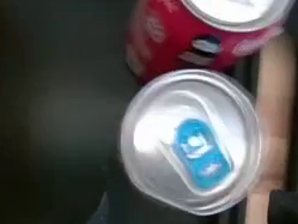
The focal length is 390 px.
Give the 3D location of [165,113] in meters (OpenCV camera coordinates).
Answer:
(0.006, 0.001, 0.141)

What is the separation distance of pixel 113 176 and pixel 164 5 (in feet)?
0.440

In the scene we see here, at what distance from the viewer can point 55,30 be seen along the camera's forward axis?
0.875 feet

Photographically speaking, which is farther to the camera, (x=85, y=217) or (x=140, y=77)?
(x=140, y=77)

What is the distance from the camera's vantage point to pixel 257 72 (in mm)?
272

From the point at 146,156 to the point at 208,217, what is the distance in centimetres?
15.0

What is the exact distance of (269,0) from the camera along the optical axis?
16.3 centimetres

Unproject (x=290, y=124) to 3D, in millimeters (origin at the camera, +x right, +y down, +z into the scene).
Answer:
(105, 9, 287)

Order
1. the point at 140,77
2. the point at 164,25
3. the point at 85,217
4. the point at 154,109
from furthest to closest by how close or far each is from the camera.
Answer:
the point at 140,77, the point at 164,25, the point at 154,109, the point at 85,217

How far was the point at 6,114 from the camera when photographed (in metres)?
0.255

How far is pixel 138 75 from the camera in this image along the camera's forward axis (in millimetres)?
250

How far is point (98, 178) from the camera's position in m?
0.260

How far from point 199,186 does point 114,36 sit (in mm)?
162

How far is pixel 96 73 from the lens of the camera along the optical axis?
10.54 inches

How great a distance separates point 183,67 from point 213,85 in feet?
0.167

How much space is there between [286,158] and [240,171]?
15.5 cm

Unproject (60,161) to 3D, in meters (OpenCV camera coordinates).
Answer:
(-0.059, 0.033, 0.257)

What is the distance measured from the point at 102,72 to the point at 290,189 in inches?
6.20

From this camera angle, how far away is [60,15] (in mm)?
268

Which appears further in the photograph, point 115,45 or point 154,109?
point 115,45

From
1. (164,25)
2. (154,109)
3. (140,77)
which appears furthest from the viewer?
(140,77)

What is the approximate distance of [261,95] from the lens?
286 mm

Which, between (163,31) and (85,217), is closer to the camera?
(85,217)
